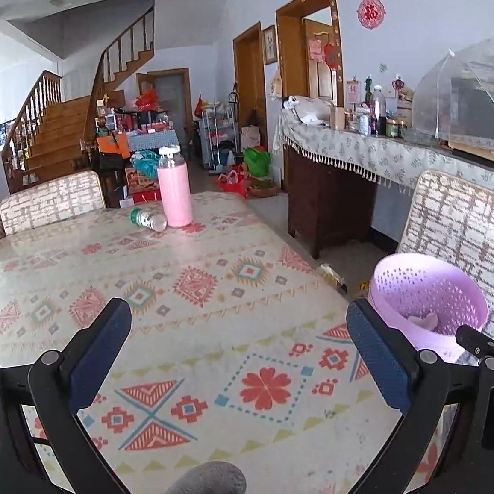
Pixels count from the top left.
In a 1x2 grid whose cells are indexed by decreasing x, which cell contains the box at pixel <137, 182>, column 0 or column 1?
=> column 1
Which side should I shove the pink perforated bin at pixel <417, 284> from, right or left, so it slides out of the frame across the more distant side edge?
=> right
